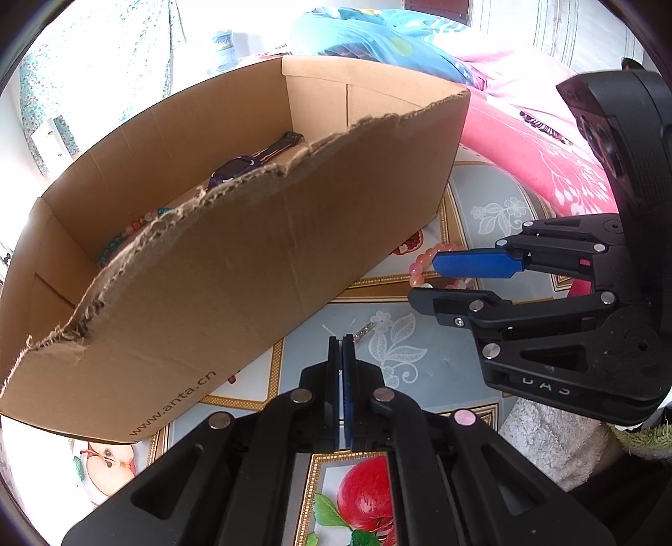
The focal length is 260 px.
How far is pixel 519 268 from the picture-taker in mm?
118

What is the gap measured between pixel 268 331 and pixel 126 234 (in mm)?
223

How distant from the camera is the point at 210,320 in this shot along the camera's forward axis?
95 mm

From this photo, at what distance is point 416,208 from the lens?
0.542 feet

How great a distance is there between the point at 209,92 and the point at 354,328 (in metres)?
0.265

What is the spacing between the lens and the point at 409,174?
5.00 inches

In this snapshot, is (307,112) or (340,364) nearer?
(340,364)

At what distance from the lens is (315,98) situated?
0.218 meters

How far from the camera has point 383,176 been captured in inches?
4.42

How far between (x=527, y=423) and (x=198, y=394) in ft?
0.689

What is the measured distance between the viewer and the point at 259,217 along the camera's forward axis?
79 millimetres

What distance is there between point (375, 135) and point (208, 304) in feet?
0.297

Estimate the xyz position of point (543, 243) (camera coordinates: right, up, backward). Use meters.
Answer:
(0.113, 0.022, -0.107)

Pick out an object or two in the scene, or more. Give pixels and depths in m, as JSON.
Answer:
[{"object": "watch", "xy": [252, 162], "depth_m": 0.240}]

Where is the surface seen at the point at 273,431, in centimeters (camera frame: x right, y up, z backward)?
(-1.8, -4.1, -6.2)

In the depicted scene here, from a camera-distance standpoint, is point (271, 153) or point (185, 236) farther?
point (271, 153)

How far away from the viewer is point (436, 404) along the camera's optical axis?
0.131 meters
